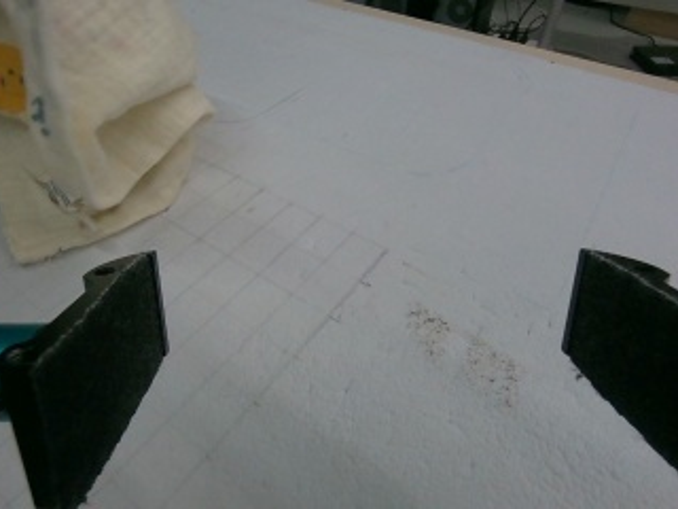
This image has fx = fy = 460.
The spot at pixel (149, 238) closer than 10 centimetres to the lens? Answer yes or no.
No.
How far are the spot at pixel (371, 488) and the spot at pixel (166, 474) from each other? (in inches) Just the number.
3
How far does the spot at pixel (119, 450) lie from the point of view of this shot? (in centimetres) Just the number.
15
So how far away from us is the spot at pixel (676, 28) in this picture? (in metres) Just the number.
2.00
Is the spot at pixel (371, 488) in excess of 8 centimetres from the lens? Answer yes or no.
Yes.
